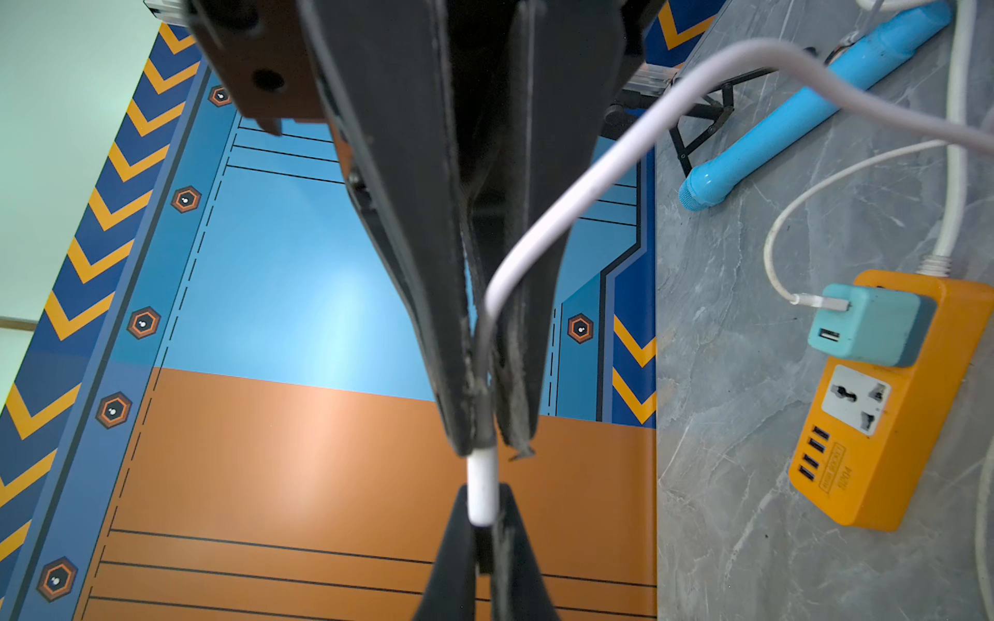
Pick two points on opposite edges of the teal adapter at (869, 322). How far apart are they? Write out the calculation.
Physical span: about 4.1 cm
Opposite edges: (864, 362), (875, 287)
Span in pixels = sqrt((875 - 864)^2 + (362 - 287)^2) = 76 px
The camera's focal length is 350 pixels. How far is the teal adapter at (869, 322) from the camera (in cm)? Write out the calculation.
Depth = focal length * physical span / span in pixels = 350 * 4.1 / 76 = 18.9 cm
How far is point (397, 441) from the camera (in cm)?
51.3
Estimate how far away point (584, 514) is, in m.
0.513
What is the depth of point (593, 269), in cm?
60.4
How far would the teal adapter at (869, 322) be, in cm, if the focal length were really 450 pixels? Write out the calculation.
Depth = focal length * physical span / span in pixels = 450 * 4.1 / 76 = 24.3 cm
